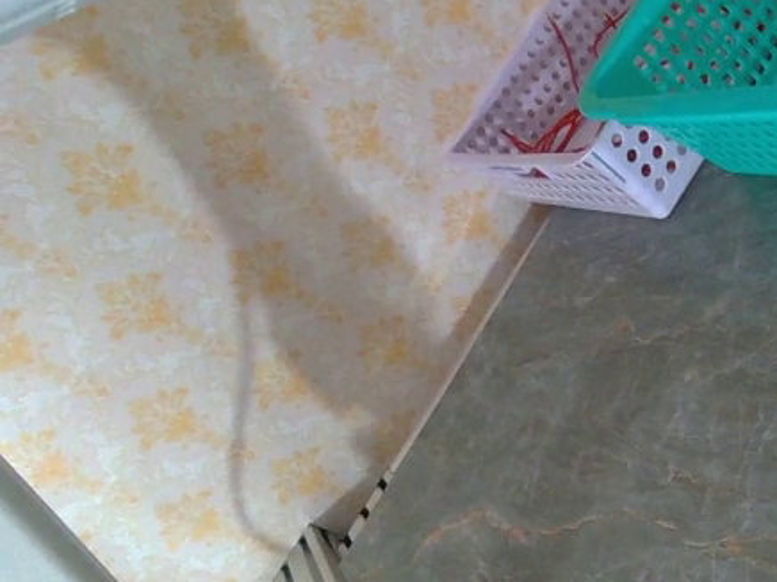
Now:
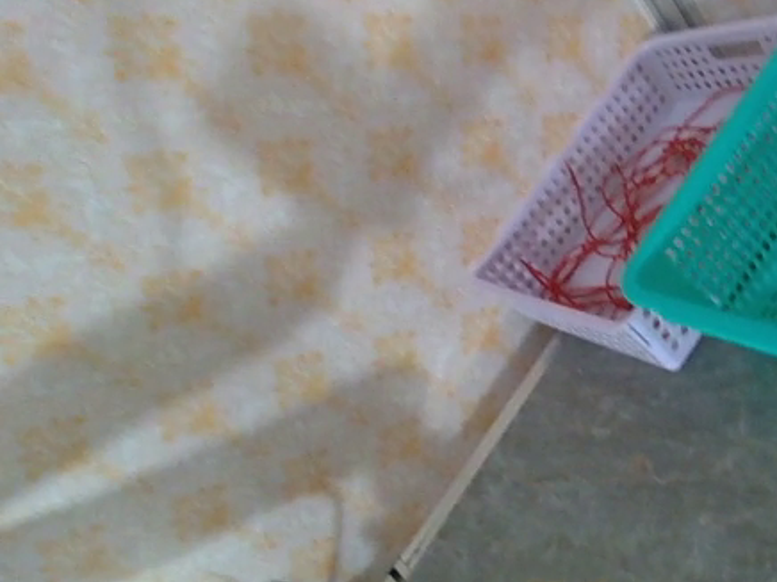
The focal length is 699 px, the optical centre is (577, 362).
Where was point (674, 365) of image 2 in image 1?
[662, 211]
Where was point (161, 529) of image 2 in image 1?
[122, 435]
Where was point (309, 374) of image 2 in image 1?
[270, 265]
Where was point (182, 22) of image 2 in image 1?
out of view
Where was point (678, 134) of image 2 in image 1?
out of view
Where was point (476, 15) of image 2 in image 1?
out of view
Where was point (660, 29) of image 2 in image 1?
out of view
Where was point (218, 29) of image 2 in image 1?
out of view
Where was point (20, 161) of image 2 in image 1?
out of view
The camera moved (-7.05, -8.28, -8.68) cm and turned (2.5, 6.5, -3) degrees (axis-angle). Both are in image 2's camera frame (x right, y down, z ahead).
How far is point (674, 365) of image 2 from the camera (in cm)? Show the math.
Match in image 1: (662, 211)
Lens distortion: small
Corrected for the turn = (662, 211) rotated by (-2.5, -6.5, 3) degrees = (589, 246)
Shift in y = 246 − 365 = -119 px
Pixels from centre = 246 − 362 = -116 px
Depth = (focal length × move down − pixels from centre × move ahead) ÷ shift = (699 × (-8.28) − (-116) × (-8.68)) ÷ (-119) = (-5787.72 − 1006.88) ÷ (-119) = -6794.6 ÷ (-119) = 57.1 cm
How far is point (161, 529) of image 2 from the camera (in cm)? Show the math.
Match in image 1: (122, 435)
Lens distortion: small
Corrected for the turn = (122, 435) rotated by (-2.5, -6.5, 3) degrees = (-8, 445)
Shift in x = -8 − 161 = -169 px
Pixels from centre = -8 − 577 = -585 px
Depth = (focal length × move right − pixels from centre × move ahead) ÷ shift = (699 × (-7.05) − (-585) × (-8.68)) ÷ (-169) = (-4927.95 − 5077.8) ÷ (-169) = -10005.75 ÷ (-169) = 59.2 cm
